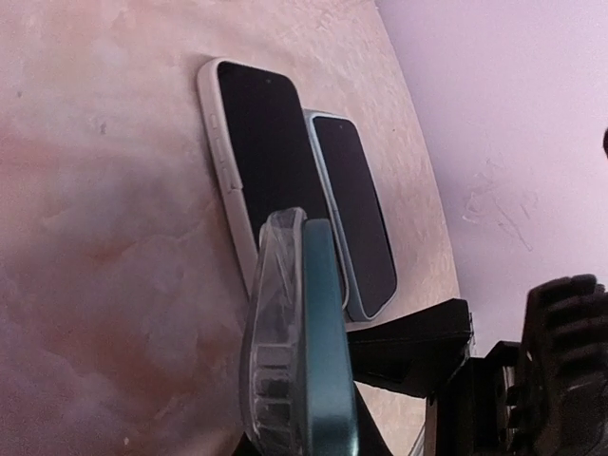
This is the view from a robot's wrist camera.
### Identify the one closer to the camera: the surface at x=383, y=228 or the surface at x=461, y=312.
A: the surface at x=461, y=312
B: the surface at x=383, y=228
A

### Identify the one closer to the camera: the surface at x=432, y=20 or the surface at x=286, y=29.
A: the surface at x=432, y=20
B: the surface at x=286, y=29
B

### Identify the one closer to the camera: the surface at x=152, y=153 or the surface at x=352, y=327.
A: the surface at x=152, y=153
B: the surface at x=352, y=327
A

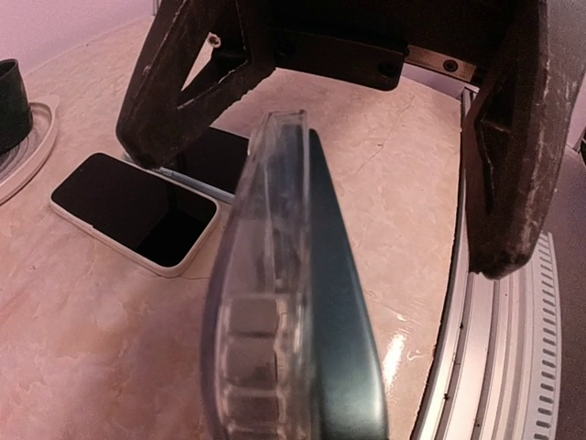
### Identify the one closer to the camera: the surface at x=254, y=19 or the surface at x=80, y=186.
A: the surface at x=254, y=19
B: the surface at x=80, y=186
A

### Identify the one closer to the camera: the surface at x=47, y=77 or the surface at x=357, y=233.
A: the surface at x=47, y=77
B: the surface at x=357, y=233
B

